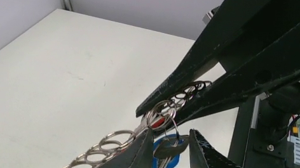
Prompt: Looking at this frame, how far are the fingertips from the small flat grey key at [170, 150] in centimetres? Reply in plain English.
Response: The Euclidean distance from the gripper fingertips to the small flat grey key at [170, 150] is 2.1 cm.

